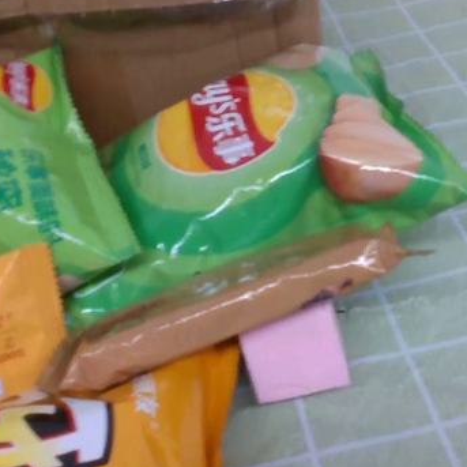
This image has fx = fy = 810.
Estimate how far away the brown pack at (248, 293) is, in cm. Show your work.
Actual size ≈ 13.6 cm
Edges: (42, 375), (395, 235)
Size in pixels = √((395 - 42)² + (375 - 235)²) = 380 px
Depth = focal length × actual size / size in pixels = 810 × 13.6 / 380 = 29.0 cm
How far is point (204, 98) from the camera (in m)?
0.356
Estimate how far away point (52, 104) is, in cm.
36.9
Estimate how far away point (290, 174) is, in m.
0.324
